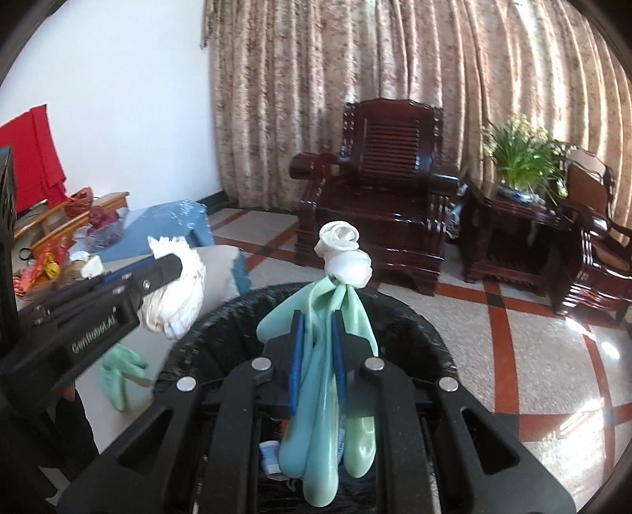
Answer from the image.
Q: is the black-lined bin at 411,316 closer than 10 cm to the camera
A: no
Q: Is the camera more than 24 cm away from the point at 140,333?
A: yes
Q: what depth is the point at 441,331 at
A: around 88.7 cm
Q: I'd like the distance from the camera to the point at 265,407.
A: around 6.6 cm
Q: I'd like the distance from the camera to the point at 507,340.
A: around 77.1 cm
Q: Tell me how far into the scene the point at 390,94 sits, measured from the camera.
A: around 135.9 cm
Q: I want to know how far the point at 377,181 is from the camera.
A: around 153.5 cm
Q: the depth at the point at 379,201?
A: around 129.7 cm
